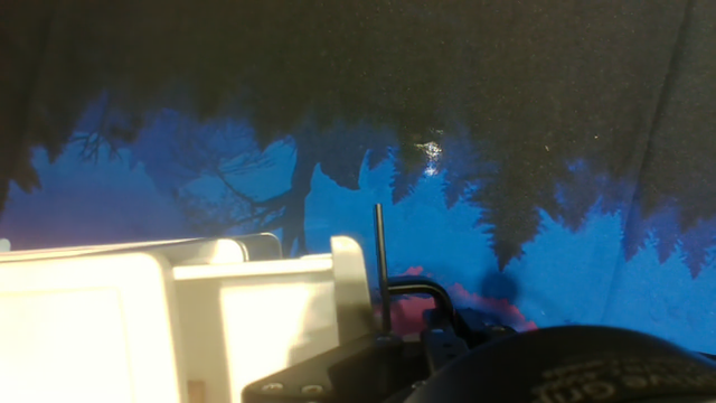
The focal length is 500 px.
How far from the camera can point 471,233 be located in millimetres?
369

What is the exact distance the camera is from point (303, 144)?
14.73 inches

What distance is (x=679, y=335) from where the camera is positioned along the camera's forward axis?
14.28 inches

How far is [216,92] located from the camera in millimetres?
377

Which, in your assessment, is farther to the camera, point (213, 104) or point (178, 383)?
point (213, 104)

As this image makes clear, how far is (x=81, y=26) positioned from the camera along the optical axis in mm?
380

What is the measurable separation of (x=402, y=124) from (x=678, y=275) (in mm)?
226

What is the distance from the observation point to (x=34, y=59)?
0.38 m

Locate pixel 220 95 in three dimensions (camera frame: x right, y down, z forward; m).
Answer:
(-0.107, -0.080, 0.377)

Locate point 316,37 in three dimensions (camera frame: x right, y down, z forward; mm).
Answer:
(-36, -123, 375)

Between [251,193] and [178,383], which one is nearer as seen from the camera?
[178,383]

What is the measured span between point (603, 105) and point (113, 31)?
36.5 centimetres

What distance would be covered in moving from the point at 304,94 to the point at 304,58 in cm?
2.7

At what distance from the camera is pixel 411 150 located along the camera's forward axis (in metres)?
0.37

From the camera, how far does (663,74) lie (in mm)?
366

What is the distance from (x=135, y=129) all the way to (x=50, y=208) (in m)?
0.09

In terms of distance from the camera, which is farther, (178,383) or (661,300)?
(661,300)

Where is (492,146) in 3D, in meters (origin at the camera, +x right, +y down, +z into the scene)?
(0.093, -0.042, 0.370)

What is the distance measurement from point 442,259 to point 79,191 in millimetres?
273

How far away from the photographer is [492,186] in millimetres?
369

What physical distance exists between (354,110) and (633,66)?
0.20m
